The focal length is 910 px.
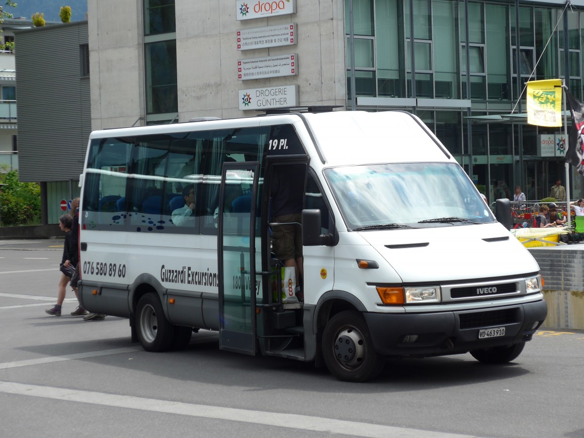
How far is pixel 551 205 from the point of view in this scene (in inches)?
884

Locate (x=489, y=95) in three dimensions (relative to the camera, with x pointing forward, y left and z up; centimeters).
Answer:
(3494, -757, 475)

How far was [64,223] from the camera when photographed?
15258 millimetres

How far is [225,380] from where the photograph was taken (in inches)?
355

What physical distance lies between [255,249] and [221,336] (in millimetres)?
1096

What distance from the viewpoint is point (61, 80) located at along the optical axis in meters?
45.5

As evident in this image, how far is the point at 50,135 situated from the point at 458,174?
39.2 metres

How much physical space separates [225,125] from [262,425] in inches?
164

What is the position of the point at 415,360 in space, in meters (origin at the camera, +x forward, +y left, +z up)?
(9.80, -1.33, -1.53)

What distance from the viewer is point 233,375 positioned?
9.30 metres

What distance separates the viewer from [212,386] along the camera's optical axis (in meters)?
8.75

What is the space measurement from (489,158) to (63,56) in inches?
884

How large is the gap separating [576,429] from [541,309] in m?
2.16

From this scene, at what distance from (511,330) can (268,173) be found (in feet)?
9.56

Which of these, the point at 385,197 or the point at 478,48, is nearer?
the point at 385,197

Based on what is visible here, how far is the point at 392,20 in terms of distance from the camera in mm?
33219

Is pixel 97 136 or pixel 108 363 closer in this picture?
pixel 108 363

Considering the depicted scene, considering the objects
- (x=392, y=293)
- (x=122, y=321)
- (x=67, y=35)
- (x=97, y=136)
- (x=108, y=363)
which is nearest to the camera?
(x=392, y=293)

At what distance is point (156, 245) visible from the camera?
10.9m

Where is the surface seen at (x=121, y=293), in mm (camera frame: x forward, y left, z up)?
(11539, 2160, -946)

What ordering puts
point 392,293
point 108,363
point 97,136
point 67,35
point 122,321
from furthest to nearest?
point 67,35 > point 122,321 > point 97,136 > point 108,363 > point 392,293

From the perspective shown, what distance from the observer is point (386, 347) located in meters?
8.03

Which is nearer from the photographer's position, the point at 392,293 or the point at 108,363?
the point at 392,293
